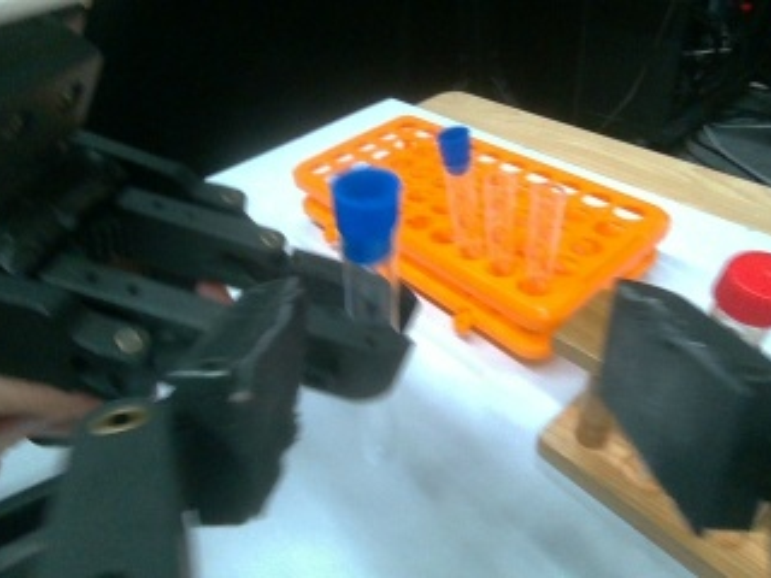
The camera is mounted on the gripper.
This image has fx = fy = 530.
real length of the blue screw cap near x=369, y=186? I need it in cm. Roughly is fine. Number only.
2

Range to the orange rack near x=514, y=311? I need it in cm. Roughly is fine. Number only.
27

